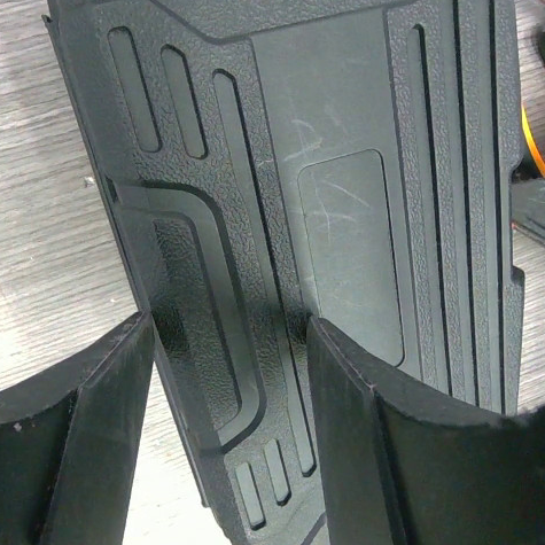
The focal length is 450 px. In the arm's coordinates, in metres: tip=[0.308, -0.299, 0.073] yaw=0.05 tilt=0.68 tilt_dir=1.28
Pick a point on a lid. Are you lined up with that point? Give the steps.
Lid: pixel (336, 168)
Going straight down, the gripper lands at: (226, 324)
Offset right in the picture: about 0.032 m
Offset up in the picture: about 0.050 m
Picture right, in the arm's axes = (cos(yaw), sin(yaw)) = (cos(0.05), sin(0.05)) = (0.999, 0.050)
Picture up, in the arm's axes = (-sin(yaw), cos(yaw)) = (-0.050, 0.999)
Move = offset right * picture right + offset up * picture up = 0.032 * (0.999, 0.050) + 0.050 * (-0.050, 0.999) = (0.029, 0.052) m
Target = tip + move = (0.308, -0.299) + (0.029, 0.052) = (0.337, -0.247) m
Length of the move = sqrt(0.029^2 + 0.052^2) = 0.060 m
Lined up (within 0.02 m)? 0.060 >= 0.02, so no
